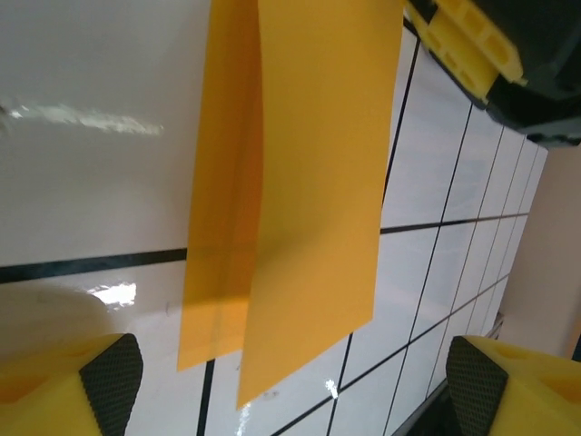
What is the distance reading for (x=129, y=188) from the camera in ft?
0.297

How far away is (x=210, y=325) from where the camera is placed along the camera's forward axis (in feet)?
0.406

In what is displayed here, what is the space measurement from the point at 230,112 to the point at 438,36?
0.339 feet

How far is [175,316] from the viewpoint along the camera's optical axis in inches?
4.40

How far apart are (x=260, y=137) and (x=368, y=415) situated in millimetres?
235

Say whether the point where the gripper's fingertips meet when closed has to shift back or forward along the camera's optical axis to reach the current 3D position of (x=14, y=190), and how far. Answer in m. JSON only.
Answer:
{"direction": "back", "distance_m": 0.021}

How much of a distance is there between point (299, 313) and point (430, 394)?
32.8cm

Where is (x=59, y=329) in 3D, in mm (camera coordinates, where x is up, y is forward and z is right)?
(-27, 87, -56)

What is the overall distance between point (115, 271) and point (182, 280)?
0.84 inches

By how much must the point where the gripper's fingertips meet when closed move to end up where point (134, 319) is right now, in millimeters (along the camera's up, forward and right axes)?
(6, 8, -45)

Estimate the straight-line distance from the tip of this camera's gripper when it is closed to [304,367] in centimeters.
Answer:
9.2

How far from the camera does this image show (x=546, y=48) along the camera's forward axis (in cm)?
9.8

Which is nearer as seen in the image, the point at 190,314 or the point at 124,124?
the point at 124,124

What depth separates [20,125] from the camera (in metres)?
0.071

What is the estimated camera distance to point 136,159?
90 millimetres

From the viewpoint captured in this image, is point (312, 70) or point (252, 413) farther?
point (252, 413)

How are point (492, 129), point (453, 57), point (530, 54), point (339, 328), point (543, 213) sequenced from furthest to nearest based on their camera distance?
point (543, 213) → point (492, 129) → point (339, 328) → point (453, 57) → point (530, 54)

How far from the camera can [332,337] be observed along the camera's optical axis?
0.592ft

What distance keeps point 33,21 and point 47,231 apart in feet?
0.139

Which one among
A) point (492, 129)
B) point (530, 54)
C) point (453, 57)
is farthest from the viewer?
point (492, 129)

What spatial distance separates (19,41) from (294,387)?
16.7 cm

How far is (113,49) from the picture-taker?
8.0cm

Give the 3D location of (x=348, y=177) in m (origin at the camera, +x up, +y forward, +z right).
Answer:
(0.018, 0.154, 0.025)

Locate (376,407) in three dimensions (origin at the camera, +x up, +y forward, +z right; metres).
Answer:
(-0.143, 0.272, 0.067)

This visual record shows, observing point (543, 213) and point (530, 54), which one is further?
point (543, 213)

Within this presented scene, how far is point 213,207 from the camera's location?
0.111m

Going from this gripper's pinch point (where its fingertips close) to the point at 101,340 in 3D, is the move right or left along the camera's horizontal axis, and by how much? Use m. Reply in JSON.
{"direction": "left", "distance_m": 0.047}
